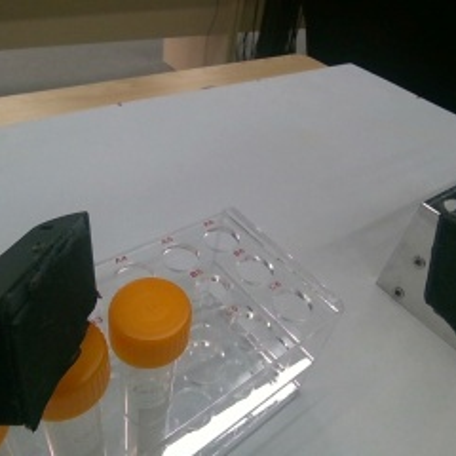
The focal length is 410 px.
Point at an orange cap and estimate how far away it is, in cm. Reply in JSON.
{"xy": [149, 306], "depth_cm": 10.3}
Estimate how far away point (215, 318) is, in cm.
16.6
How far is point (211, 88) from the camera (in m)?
0.501
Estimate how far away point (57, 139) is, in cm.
37.4
